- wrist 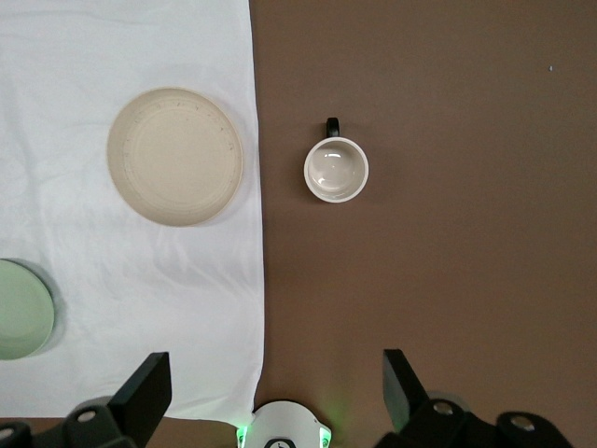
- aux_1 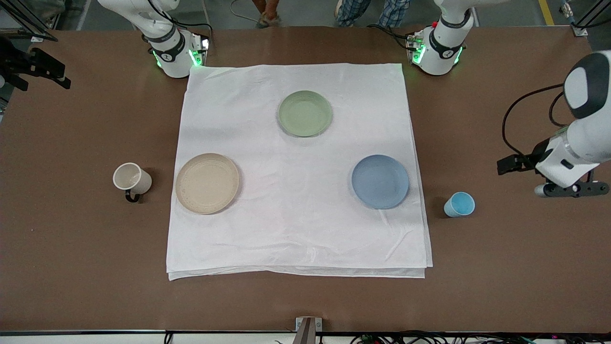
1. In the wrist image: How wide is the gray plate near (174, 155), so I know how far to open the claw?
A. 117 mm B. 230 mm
B. 230 mm
